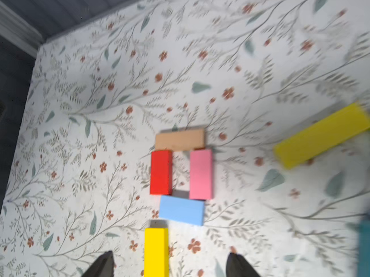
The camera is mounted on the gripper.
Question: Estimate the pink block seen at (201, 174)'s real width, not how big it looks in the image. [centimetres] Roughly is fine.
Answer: 3

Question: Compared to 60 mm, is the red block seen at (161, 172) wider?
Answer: nope

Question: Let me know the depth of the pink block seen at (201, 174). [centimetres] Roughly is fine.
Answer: 25

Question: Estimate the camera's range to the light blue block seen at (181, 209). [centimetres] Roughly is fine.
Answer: 25

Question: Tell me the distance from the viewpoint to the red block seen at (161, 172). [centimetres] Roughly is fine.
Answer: 28

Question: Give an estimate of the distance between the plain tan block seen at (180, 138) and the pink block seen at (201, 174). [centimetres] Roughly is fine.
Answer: 6

